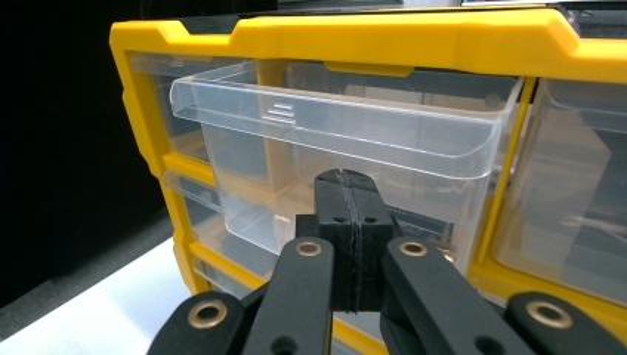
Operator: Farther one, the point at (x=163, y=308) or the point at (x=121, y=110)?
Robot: point at (x=121, y=110)
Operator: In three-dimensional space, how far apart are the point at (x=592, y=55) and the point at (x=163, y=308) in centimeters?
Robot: 44.4
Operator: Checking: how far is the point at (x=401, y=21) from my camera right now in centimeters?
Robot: 11.4
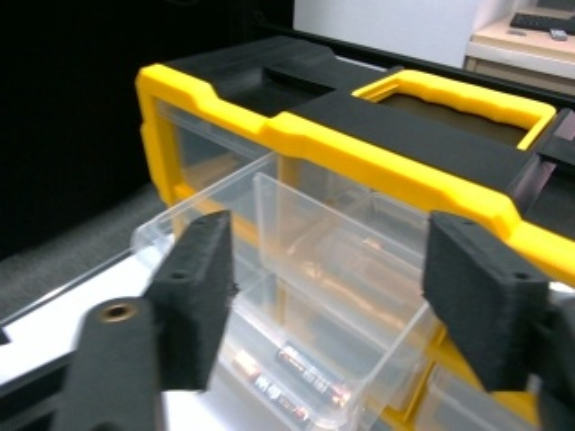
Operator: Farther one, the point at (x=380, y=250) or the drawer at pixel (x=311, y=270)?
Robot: drawer at pixel (x=311, y=270)
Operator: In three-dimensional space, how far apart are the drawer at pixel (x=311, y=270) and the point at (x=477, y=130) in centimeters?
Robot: 13.7
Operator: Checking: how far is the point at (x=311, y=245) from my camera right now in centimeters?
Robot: 21.4
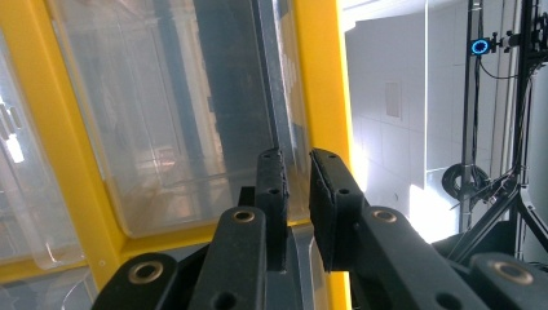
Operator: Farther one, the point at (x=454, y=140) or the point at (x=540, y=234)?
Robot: point at (x=454, y=140)
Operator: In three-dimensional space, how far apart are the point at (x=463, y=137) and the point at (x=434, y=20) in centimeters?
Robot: 81.8
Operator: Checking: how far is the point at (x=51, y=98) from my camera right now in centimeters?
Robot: 9.5
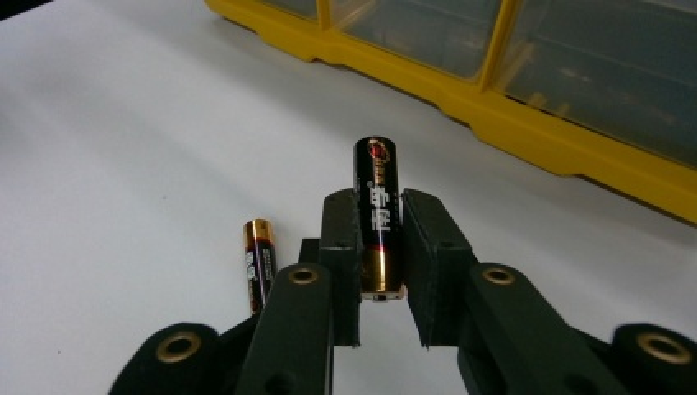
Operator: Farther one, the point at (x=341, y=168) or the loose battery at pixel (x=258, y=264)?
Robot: point at (x=341, y=168)
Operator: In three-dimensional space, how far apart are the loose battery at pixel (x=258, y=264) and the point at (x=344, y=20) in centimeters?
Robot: 17.4
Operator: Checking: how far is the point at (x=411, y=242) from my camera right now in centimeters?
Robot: 8.5
